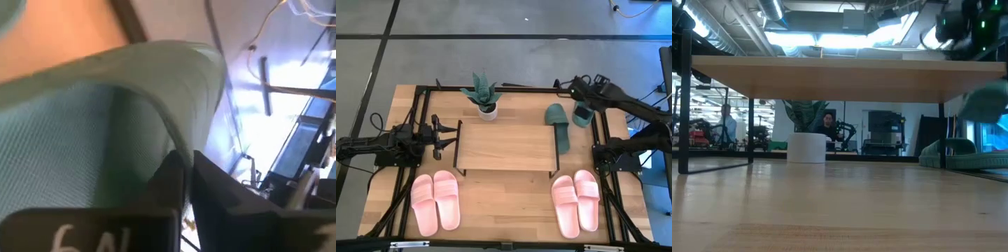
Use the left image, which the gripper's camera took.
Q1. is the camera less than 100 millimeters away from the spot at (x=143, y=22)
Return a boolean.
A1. False

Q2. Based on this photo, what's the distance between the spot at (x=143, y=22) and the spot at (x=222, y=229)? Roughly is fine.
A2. The spot at (x=222, y=229) lies at a distance from the spot at (x=143, y=22) of about 298 millimeters.

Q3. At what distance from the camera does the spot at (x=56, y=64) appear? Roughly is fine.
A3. In this image, the depth of the spot at (x=56, y=64) is roughly 242 millimeters.

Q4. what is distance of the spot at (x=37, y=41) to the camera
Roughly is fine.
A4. The spot at (x=37, y=41) is at a depth of 225 millimeters.

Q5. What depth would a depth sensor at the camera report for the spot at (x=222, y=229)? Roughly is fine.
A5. Seen from the camera, the spot at (x=222, y=229) lies at a depth of 59 millimeters.

